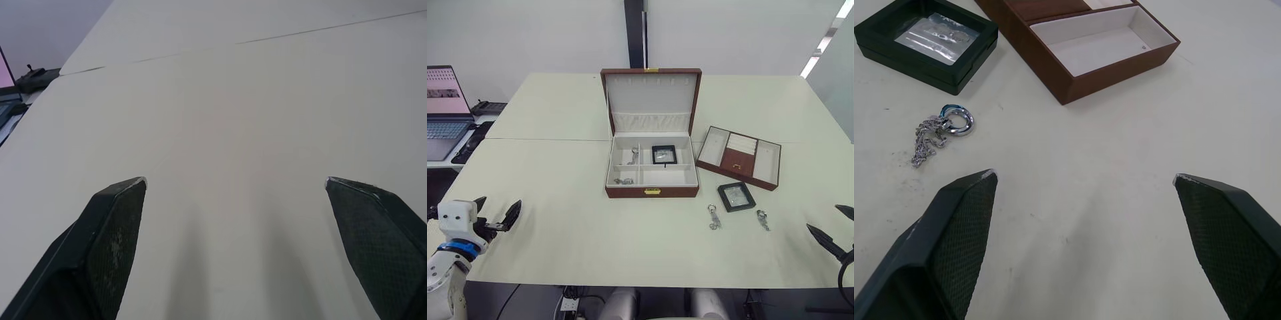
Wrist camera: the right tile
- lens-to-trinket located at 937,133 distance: 160 millimeters.
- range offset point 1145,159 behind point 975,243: 129 millimeters.
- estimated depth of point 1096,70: 199 millimeters.
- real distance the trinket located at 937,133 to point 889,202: 47 millimeters.
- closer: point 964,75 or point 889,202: Point 889,202.
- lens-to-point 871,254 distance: 122 millimeters.
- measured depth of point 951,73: 169 millimeters.
